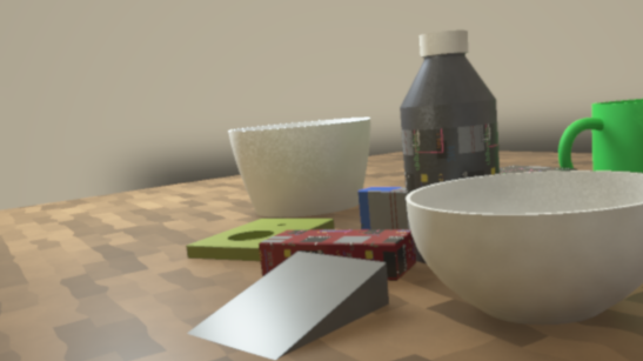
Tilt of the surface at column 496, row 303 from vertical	44°
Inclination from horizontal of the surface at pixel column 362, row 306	90°
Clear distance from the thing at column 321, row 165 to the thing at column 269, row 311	9.0 inches
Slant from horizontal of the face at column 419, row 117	90°
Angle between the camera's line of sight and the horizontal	7°
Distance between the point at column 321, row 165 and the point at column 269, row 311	11.6 inches
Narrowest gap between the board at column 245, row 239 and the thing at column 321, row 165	1.9 inches
